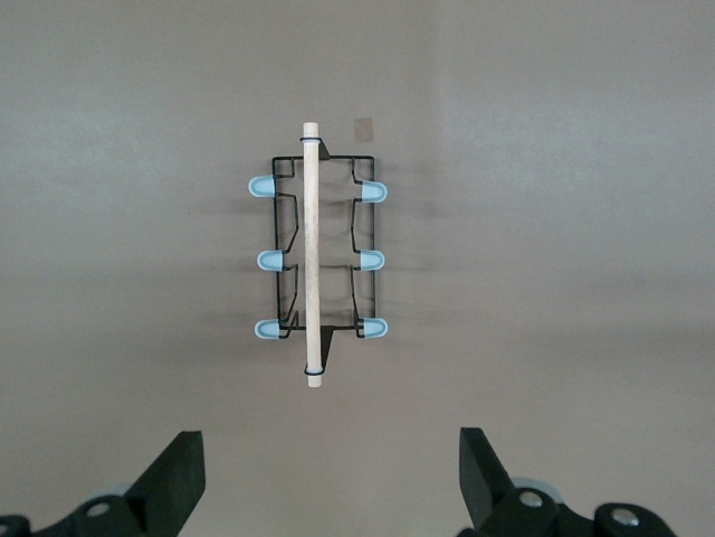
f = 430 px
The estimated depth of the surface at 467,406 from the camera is 0.62 m.
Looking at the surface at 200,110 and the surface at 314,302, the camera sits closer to the surface at 314,302.
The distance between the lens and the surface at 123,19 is 0.53 m.
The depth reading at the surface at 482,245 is 0.58 m.
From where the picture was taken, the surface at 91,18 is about 0.53 m away.
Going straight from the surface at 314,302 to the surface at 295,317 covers 0.20 m.
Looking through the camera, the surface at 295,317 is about 0.59 m away.
